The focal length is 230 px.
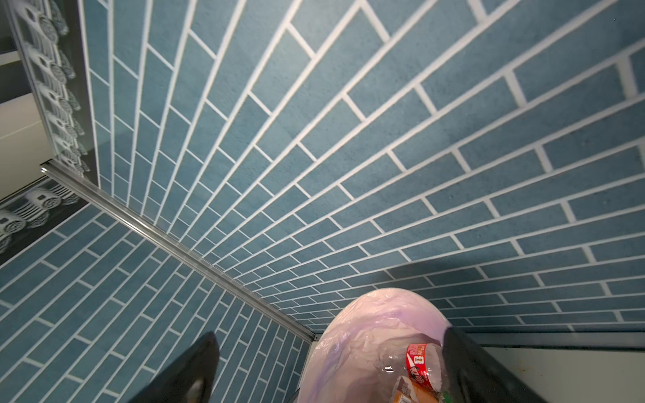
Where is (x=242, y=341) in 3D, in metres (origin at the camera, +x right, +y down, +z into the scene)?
(-0.290, 0.414, 0.768)

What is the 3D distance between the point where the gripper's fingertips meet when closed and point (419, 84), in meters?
0.23

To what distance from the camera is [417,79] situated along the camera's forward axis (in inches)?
8.84

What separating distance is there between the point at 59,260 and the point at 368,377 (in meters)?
0.77

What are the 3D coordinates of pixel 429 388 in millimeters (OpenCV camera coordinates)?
(149, 244, 333)

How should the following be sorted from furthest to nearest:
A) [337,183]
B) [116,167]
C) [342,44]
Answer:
[116,167], [337,183], [342,44]

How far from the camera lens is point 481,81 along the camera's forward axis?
21.0 centimetres

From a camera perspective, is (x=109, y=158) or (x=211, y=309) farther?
(x=211, y=309)

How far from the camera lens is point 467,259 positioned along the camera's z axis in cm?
37.2

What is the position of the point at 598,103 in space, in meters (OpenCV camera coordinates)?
(0.233, -0.088, 0.195)

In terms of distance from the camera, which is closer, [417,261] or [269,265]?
[417,261]

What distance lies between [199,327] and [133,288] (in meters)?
0.21

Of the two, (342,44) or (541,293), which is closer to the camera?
(342,44)

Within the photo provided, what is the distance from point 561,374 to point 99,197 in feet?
3.61

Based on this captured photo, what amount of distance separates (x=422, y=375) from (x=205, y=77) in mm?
497

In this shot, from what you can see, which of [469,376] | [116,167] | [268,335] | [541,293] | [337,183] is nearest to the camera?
[469,376]

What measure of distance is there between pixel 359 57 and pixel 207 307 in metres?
0.79

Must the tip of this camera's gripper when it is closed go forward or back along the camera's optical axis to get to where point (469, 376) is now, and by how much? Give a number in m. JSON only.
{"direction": "back", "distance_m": 0.020}

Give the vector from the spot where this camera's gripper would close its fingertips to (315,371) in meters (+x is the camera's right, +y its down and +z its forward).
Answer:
(-0.019, 0.191, 0.271)

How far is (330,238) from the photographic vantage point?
0.45m

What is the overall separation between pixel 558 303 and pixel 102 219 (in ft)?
3.47

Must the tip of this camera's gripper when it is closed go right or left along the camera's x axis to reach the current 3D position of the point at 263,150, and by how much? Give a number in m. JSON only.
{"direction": "left", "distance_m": 0.099}

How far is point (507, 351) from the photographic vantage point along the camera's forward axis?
448 millimetres

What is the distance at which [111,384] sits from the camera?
550mm

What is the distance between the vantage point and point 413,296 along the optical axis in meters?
0.32

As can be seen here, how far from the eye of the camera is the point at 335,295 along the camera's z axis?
0.63 metres

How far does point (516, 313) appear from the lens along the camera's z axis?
16.94 inches
